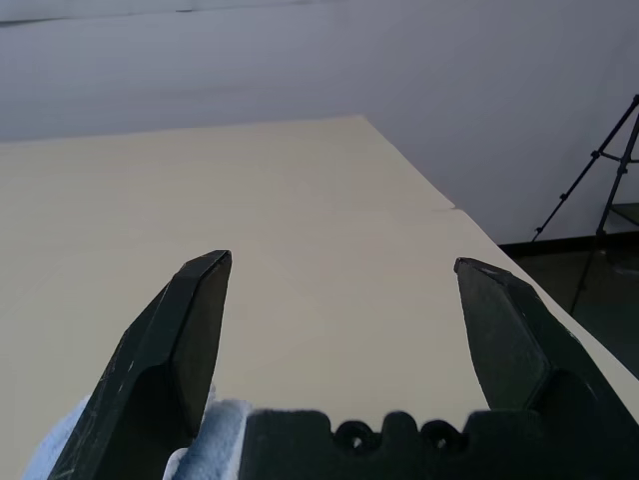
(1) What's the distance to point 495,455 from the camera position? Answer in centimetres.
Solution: Approximately 6.3 cm.
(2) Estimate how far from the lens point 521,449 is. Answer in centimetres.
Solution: Somewhere near 6.4 cm.
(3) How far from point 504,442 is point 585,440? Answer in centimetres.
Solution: My estimate is 2.0 cm.
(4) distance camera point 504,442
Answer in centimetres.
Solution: Its depth is about 6.5 cm.
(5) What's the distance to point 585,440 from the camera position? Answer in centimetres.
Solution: About 7.2 cm.
